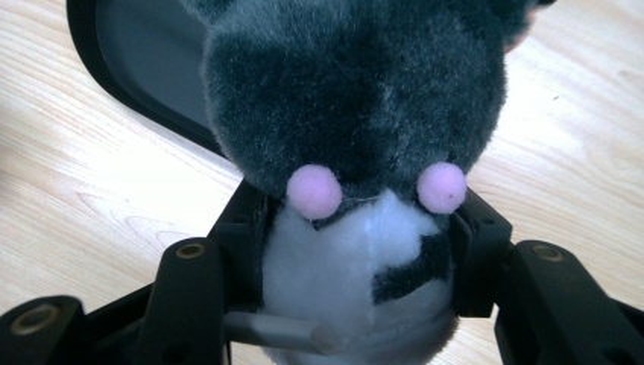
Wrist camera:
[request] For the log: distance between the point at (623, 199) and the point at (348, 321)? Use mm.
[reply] Around 314mm.
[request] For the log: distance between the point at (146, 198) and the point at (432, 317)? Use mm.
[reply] Around 271mm.
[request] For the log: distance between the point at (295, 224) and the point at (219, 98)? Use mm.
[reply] Around 33mm.
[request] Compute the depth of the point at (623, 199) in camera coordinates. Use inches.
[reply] The point at (623, 199) sits about 10.6in away.
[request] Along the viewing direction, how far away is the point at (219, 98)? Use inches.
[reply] That's 2.7in.
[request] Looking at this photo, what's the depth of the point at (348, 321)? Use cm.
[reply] About 6.9cm from the camera.
